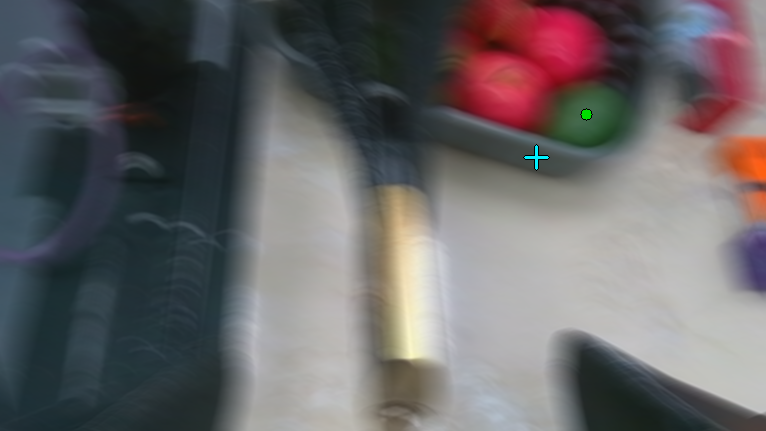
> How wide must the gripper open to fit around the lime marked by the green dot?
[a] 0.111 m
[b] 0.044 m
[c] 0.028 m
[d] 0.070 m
d
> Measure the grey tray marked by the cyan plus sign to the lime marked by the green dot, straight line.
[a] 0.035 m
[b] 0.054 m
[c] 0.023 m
b
